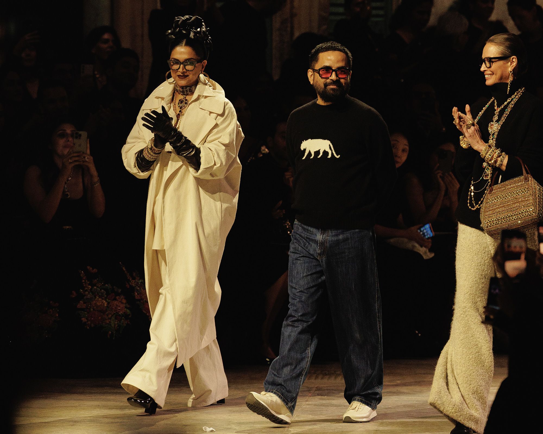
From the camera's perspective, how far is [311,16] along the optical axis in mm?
17928

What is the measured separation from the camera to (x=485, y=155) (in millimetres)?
7511

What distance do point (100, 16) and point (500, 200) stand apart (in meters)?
9.54

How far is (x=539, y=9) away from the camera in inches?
678

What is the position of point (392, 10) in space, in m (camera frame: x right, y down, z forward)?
(1.29, -2.20, 18.37)

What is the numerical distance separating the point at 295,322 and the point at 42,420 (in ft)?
4.39

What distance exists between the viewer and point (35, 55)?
46.4 feet

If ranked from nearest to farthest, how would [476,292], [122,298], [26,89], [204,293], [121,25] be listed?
[476,292], [204,293], [122,298], [26,89], [121,25]

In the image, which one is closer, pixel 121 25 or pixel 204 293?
pixel 204 293

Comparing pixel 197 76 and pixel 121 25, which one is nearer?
pixel 197 76

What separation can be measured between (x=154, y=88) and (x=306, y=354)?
6.71 meters

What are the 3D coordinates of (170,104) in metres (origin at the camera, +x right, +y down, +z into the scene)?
(-0.54, -0.60, 9.18)

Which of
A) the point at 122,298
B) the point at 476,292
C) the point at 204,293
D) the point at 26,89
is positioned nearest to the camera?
the point at 476,292

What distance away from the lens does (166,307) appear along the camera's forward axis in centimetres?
880

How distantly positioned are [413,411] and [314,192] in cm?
134

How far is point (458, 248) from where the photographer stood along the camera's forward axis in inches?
306

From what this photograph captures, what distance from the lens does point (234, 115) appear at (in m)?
9.12

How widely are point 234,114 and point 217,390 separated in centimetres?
146

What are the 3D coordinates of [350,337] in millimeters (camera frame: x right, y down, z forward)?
(386, 589, 8463)

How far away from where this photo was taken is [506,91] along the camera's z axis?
776 centimetres

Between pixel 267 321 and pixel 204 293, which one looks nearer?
pixel 204 293

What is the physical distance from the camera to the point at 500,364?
1199 centimetres

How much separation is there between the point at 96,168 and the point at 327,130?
4.34 m
